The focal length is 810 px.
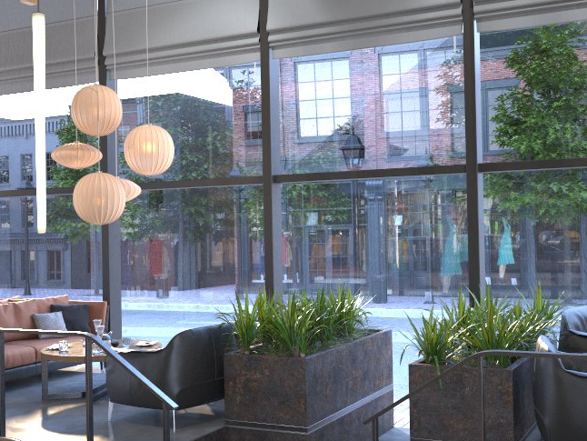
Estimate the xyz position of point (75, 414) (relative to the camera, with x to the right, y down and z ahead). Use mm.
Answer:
(-1787, 1589, 6629)

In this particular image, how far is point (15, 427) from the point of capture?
20.3 feet

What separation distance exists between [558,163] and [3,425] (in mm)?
4807

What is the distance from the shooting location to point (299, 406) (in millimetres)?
5857

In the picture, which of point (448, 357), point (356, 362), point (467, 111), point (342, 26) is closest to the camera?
point (448, 357)

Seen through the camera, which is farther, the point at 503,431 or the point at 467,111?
the point at 467,111

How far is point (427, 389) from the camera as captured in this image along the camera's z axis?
543 cm

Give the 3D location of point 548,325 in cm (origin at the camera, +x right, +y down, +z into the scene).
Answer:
(207, 85, 652)

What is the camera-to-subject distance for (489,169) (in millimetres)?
7114

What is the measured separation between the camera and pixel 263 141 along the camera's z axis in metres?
8.09

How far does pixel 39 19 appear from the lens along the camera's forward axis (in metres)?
3.75

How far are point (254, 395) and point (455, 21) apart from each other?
3.74 m

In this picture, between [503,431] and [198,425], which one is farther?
[198,425]

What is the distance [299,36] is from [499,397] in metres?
4.18

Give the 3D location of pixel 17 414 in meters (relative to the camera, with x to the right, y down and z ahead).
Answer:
(-2.28, 1.60, 6.68)

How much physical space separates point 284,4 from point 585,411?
4.98 m

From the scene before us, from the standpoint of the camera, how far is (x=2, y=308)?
8.30 m

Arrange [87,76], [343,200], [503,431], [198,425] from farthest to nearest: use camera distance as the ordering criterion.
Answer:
[343,200]
[87,76]
[198,425]
[503,431]

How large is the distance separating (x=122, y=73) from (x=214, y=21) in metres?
1.31

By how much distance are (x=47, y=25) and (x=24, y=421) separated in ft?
16.2

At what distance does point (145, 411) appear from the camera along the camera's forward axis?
6.67 m

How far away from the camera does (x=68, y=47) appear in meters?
9.22
